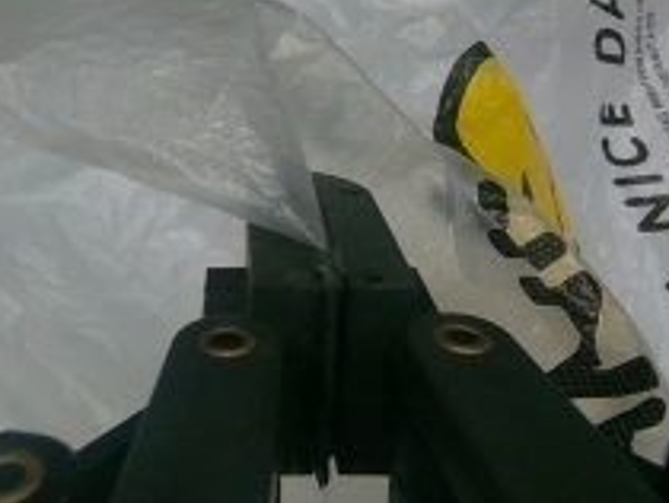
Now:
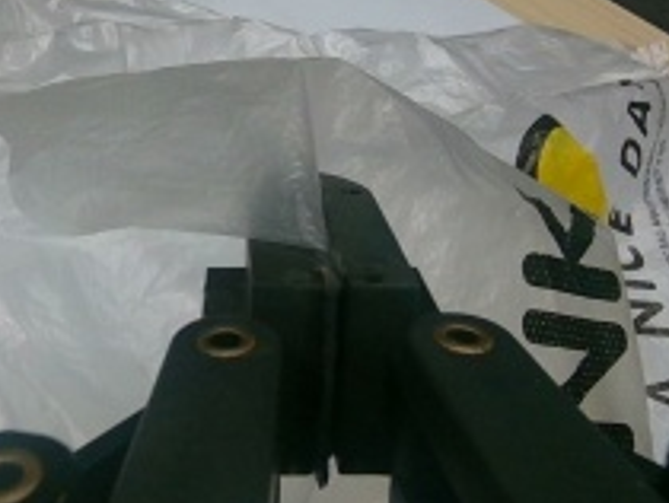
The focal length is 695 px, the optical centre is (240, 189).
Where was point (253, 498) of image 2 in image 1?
on the gripper
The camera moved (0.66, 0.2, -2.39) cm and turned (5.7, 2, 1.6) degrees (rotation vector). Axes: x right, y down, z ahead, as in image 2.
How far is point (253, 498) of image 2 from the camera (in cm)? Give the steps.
Same point in image 1: it moves with the camera, so can't triangulate
Estimated depth ≈ 5.2 cm
